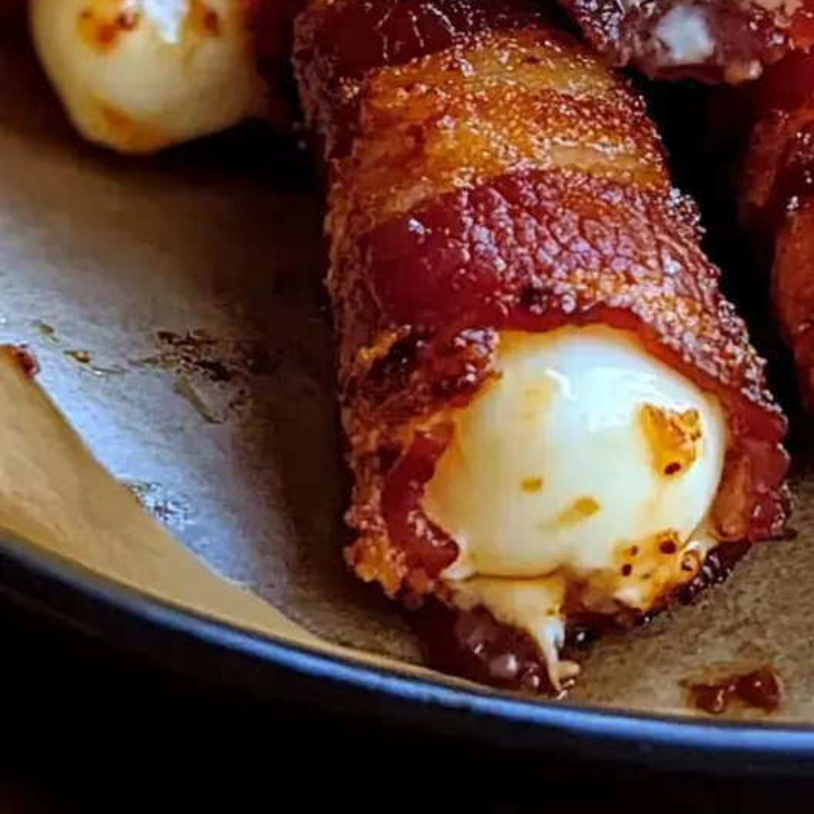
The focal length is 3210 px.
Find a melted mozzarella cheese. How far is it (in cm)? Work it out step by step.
Pixel: (578, 483)
Opposite edges: (498, 615), (651, 356)
Apparent size = √((651 - 498)² + (615 - 356)²) = 301 px
Real size ≈ 2.2 cm
Distance from the camera = focal length × real size / apparent size = 3210 × 2.2 / 301 = 23.5 cm
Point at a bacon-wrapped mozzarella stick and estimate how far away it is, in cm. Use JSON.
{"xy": [514, 282], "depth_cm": 23.8}
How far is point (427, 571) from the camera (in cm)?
23.5
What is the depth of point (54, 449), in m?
0.240
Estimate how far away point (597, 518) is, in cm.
23.4
